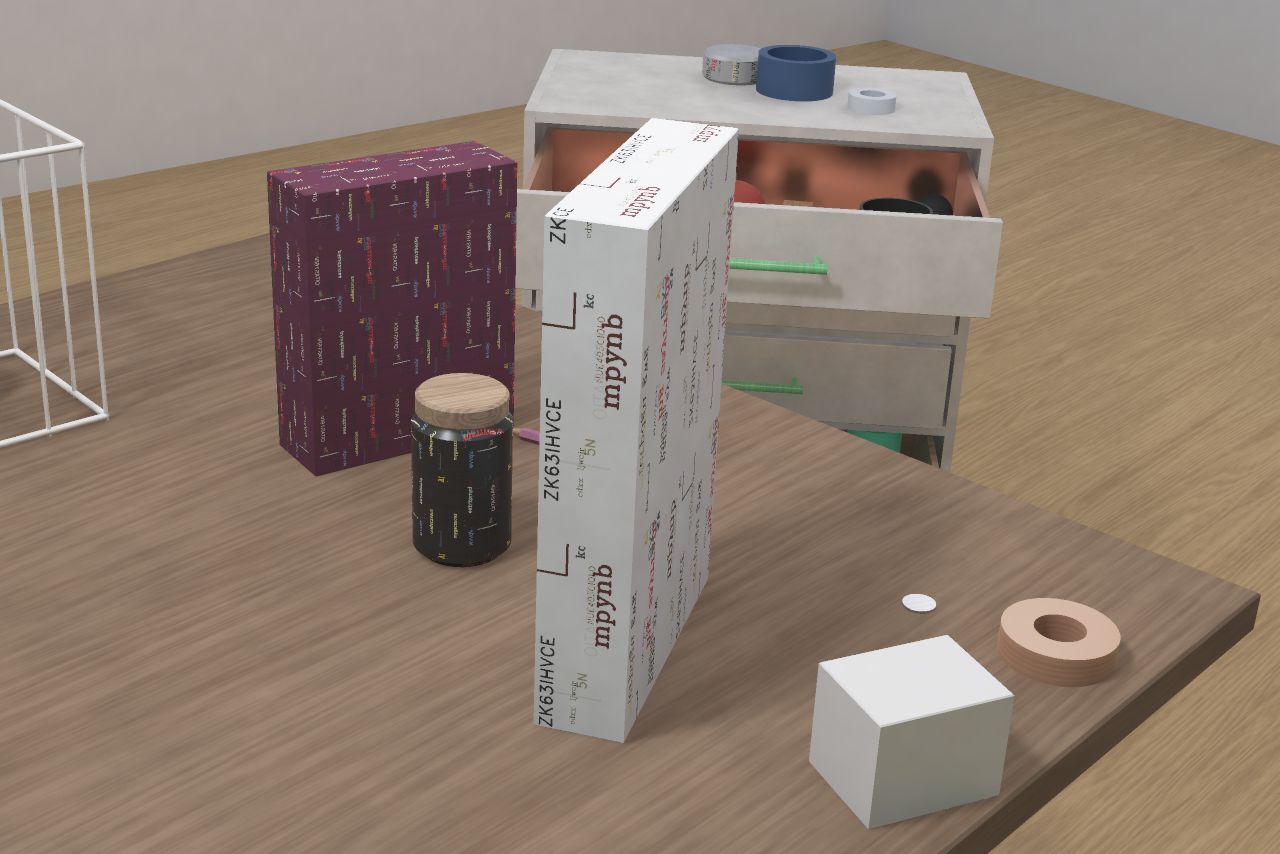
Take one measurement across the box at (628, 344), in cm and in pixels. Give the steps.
Physical size ≈ 34.4 cm
Edges: (602, 738), (644, 125)
Apparent size = √((644 − 602)² + (738 − 125)²) = 614 px
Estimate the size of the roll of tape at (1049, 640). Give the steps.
Physical size ≈ 6.9 cm
Edges: (999, 632), (1117, 652)
Apparent size = √((1117 − 999)² + (652 − 632)²) = 120 px
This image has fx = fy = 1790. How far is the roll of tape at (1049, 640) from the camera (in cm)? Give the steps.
Depth = focal length × physical size ÷ apparent size = 1790 × 6.9 ÷ 120 = 102.9 cm
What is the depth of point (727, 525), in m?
1.224
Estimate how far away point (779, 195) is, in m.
2.216
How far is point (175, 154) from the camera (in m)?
3.977
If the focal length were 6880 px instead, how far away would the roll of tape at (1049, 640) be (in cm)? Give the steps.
Depth = focal length × physical size ÷ apparent size = 6880 × 6.9 ÷ 120 = 395.6 cm
